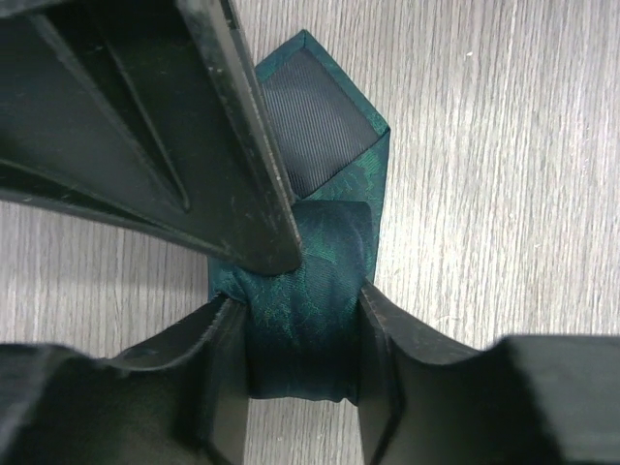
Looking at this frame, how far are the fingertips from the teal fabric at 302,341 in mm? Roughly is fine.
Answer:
33
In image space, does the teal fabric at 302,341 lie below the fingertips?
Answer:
yes
